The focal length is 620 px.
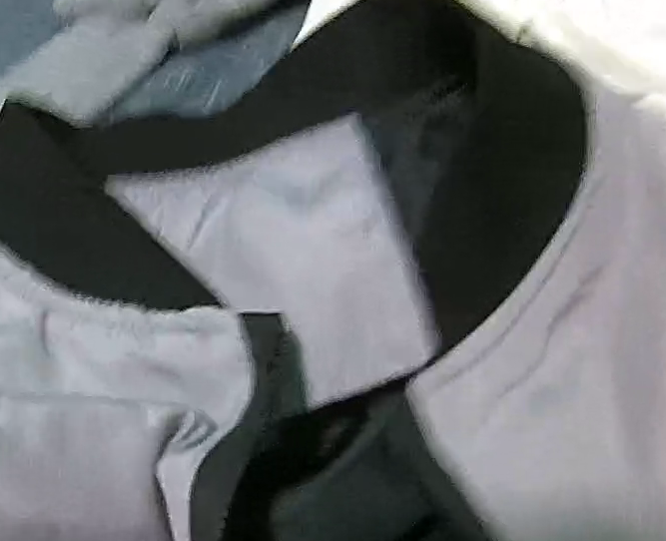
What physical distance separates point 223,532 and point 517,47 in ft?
0.489

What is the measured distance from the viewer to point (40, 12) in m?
0.301

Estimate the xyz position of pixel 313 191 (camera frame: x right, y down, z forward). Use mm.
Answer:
(-5, -21, 164)

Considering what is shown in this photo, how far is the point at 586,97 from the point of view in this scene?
0.159 metres

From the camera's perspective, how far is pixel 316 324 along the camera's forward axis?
0.137 metres

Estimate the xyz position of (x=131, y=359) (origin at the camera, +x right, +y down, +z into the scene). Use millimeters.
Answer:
(-44, 19, 128)

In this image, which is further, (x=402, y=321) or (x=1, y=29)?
(x=1, y=29)

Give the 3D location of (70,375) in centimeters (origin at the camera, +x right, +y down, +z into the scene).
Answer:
(-5.8, 2.2, 12.7)

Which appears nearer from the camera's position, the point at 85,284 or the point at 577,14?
the point at 85,284

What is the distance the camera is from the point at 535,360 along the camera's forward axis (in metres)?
0.132

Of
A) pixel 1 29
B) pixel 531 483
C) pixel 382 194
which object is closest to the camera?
pixel 531 483

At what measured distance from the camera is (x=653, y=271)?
0.139m

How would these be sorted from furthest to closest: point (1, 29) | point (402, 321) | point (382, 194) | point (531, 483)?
1. point (1, 29)
2. point (382, 194)
3. point (402, 321)
4. point (531, 483)

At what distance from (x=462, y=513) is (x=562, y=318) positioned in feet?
0.175

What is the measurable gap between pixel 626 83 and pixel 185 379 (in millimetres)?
213

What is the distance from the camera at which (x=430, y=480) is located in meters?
0.114

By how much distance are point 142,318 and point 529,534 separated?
9.5cm

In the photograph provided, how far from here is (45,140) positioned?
17.8cm

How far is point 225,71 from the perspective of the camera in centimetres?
24.3

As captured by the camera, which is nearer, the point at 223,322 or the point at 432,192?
the point at 223,322

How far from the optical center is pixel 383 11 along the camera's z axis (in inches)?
7.20

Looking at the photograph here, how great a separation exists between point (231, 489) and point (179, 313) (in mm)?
45
